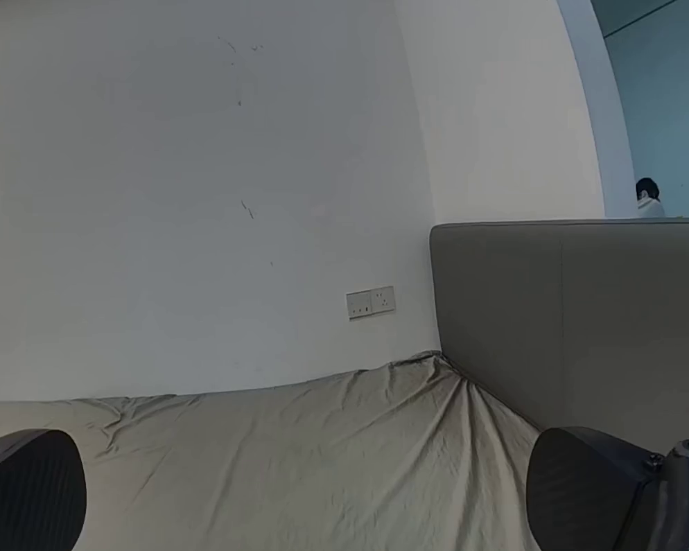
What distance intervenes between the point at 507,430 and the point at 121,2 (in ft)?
6.545

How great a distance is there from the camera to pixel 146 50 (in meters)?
1.204

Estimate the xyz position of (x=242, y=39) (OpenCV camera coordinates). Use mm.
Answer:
(-372, -880, 1261)

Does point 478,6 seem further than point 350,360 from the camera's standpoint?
No

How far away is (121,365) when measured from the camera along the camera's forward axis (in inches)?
51.92

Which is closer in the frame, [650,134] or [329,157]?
[329,157]

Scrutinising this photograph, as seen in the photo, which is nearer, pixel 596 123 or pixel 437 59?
pixel 596 123

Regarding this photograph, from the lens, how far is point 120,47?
3.881ft

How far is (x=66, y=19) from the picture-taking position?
111.5cm

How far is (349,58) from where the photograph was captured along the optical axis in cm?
133.3

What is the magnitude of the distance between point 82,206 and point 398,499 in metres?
1.391

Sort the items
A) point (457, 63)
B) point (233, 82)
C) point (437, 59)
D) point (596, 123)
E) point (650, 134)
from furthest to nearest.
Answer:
point (650, 134), point (233, 82), point (437, 59), point (457, 63), point (596, 123)

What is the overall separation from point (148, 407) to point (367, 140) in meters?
1.259

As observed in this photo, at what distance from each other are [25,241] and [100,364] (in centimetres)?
57.7

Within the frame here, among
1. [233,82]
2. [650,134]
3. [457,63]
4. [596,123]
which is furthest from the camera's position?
[650,134]

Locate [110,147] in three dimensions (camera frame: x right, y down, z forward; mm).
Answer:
(-861, -461, 1227)

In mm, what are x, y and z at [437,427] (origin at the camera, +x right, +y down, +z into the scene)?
(247, 403, 981)

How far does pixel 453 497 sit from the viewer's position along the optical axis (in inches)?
27.69

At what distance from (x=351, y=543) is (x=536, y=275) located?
647mm

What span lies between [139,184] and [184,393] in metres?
0.796

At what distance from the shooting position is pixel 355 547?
1.992 ft

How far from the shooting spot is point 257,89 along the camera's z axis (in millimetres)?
1294

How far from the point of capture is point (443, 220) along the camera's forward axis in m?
1.392
